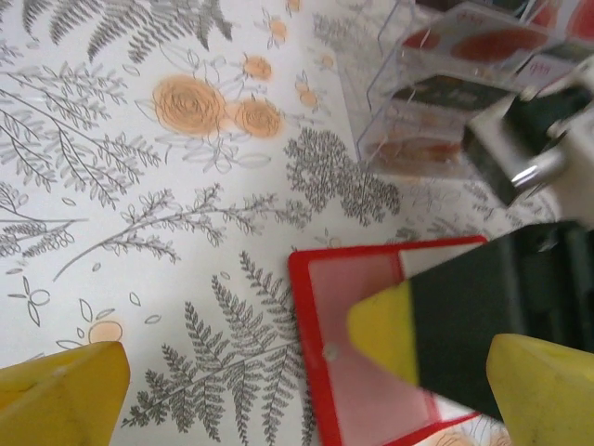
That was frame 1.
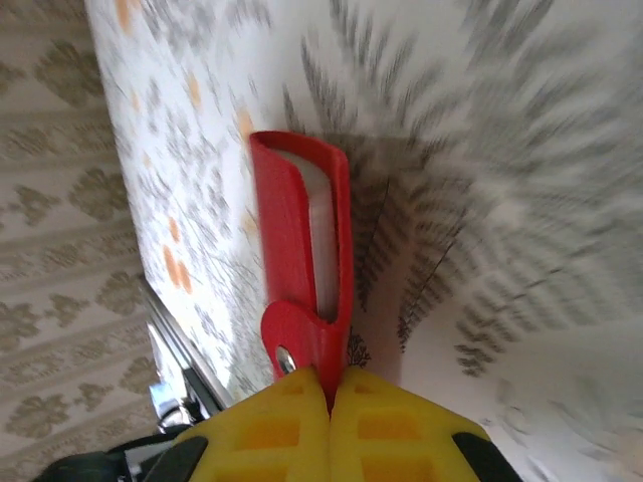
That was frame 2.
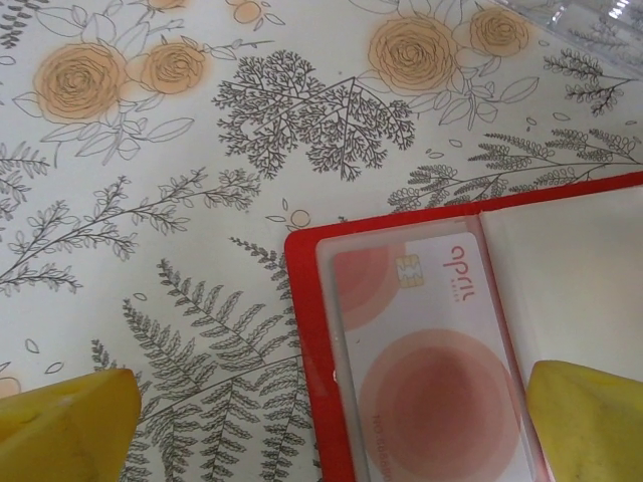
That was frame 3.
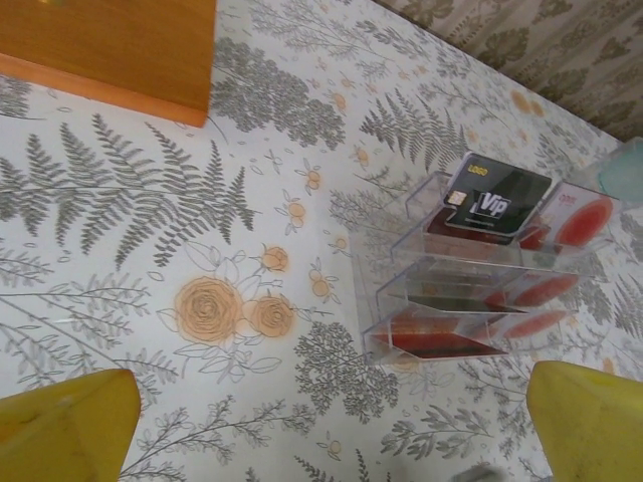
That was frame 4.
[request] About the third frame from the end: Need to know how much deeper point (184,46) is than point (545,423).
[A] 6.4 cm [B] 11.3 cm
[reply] B
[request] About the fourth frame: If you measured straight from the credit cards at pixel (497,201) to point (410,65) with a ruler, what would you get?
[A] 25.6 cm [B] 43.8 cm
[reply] A
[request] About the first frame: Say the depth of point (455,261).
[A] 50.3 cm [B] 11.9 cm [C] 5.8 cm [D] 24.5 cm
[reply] B
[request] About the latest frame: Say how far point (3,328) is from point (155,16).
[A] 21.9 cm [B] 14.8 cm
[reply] A
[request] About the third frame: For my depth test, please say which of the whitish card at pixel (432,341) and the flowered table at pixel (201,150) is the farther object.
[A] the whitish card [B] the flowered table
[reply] B
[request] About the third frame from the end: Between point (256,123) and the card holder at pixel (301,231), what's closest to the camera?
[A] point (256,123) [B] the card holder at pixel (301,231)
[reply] B
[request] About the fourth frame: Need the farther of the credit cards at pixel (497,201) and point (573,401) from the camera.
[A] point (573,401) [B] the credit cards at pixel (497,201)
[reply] B
